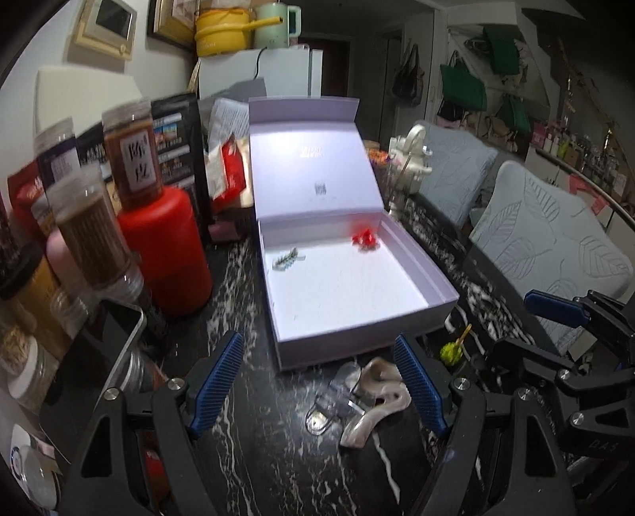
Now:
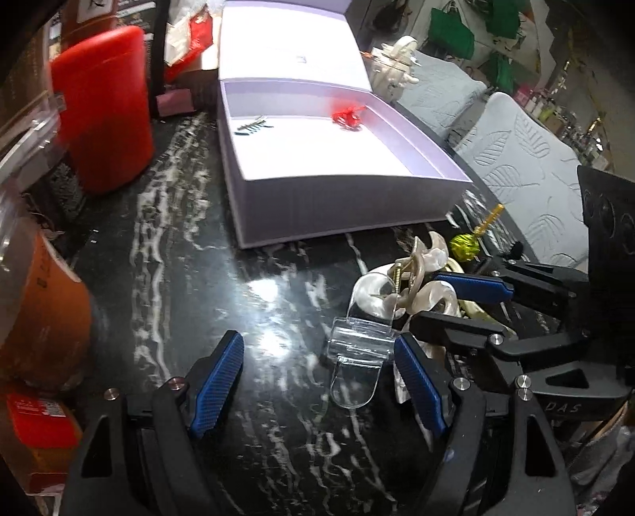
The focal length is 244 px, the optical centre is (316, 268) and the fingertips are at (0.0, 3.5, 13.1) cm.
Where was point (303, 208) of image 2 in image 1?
[323, 345]
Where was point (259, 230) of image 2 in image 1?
[292, 360]
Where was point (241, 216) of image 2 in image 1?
[279, 351]
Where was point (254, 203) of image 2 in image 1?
[286, 348]
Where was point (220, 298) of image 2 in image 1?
[266, 401]
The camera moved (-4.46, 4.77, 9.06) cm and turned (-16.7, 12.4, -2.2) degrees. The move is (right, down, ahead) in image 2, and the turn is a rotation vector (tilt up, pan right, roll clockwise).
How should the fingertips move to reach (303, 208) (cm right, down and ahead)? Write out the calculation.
Match in image 1: (323, 345)
Lens distortion: too large to triangulate
Estimated depth ~ 15.5 cm
Right of the camera = (x - centre x) * depth / focal length = (303 - 316) * 15.5 / 244 = -0.8 cm
Down from the camera = (y - centre y) * depth / focal length = (208 - 268) * 15.5 / 244 = -3.8 cm
Offset = (right, down, depth) - fingertips = (-0.8, -3.8, 15.5) - (0.0, 3.5, 13.1) = (-0.8, -7.3, 2.4) cm
Would closing now pinch that exact spot? no
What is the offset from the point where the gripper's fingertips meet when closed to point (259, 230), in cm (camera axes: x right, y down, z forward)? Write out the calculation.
Match in image 1: (292, 360)
Lens distortion: too large to triangulate
Estimated depth ~ 15.7 cm
Right of the camera = (x - centre x) * depth / focal length = (259 - 316) * 15.7 / 244 = -3.7 cm
Down from the camera = (y - centre y) * depth / focal length = (230 - 268) * 15.7 / 244 = -2.4 cm
Offset = (right, down, depth) - fingertips = (-3.7, -2.4, 15.7) - (0.0, 3.5, 13.1) = (-3.7, -5.9, 2.6) cm
Would closing now pinch that exact spot? no
